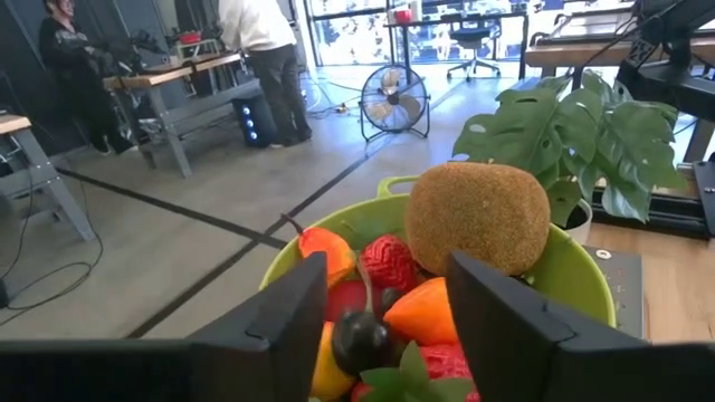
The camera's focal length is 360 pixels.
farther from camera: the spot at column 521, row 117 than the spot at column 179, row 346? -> Yep
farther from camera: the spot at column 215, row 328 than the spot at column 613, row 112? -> Nope
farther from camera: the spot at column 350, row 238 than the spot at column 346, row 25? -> Nope
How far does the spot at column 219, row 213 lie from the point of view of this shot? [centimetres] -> 249.7 cm
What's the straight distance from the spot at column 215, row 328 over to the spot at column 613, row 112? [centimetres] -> 34.0 cm
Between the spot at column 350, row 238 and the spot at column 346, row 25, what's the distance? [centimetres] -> 507.4 cm
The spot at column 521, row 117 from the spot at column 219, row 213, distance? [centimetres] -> 245.6 cm
